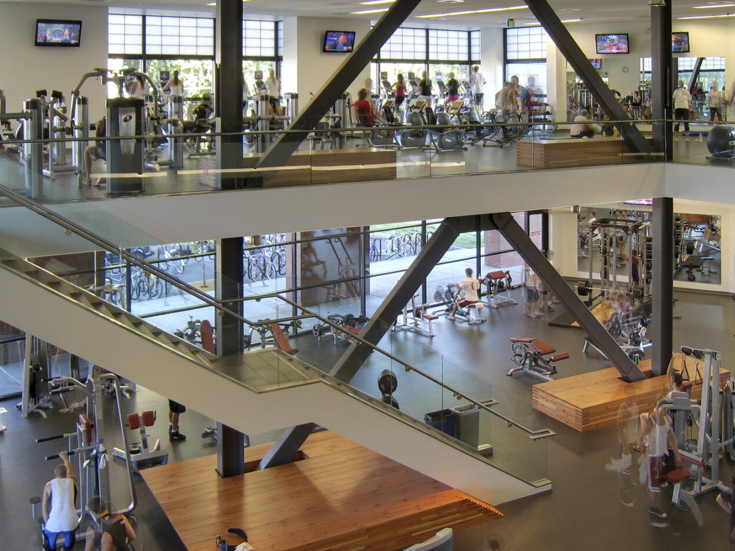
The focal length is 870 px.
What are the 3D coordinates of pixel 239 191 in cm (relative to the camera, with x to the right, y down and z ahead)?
(-132, -87, 909)

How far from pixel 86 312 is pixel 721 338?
12834mm

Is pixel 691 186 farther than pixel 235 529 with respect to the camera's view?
Yes

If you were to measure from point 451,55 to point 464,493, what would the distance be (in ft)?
59.5

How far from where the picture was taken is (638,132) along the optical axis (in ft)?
40.4

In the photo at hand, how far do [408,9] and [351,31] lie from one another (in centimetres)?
1052

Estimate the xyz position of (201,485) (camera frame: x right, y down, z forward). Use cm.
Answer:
(-194, 245, 1038)

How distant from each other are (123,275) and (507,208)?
5083mm

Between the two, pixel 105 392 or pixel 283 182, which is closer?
pixel 283 182

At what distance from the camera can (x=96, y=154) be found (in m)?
8.33

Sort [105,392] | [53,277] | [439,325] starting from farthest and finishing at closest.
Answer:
[439,325] → [105,392] → [53,277]

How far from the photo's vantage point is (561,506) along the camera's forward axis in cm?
1005

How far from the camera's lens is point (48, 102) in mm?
12940

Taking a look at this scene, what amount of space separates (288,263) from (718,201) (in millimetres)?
8674

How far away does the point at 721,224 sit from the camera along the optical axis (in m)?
19.5

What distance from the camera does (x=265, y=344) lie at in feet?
28.1

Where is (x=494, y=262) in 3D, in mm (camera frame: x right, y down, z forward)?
(3118, -331, 21320)

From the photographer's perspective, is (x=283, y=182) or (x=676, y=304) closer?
(x=283, y=182)

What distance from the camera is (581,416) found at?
12.4 metres

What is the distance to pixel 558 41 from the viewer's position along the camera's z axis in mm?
11895

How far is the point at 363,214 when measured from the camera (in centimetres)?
990

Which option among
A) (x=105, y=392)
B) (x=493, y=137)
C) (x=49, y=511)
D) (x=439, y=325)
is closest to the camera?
(x=49, y=511)

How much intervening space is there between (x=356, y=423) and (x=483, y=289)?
38.4ft
